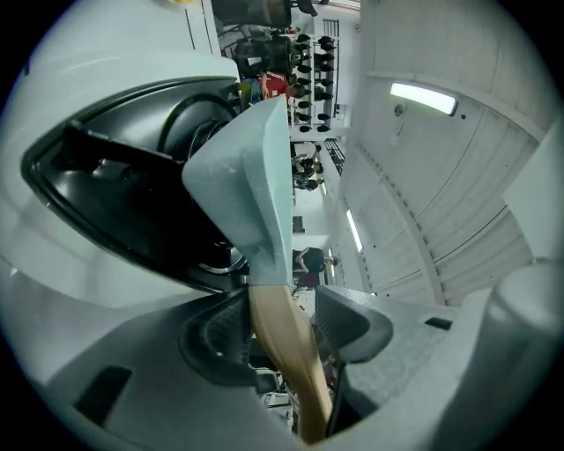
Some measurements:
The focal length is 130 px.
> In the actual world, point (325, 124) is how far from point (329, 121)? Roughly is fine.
0.1 meters.
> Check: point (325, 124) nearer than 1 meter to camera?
No.
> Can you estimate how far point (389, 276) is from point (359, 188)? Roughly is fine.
2.4 meters.
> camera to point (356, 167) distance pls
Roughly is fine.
3.4 meters.
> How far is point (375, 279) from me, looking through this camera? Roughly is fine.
2.6 meters.
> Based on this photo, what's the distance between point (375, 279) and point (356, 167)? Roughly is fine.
3.0 meters.
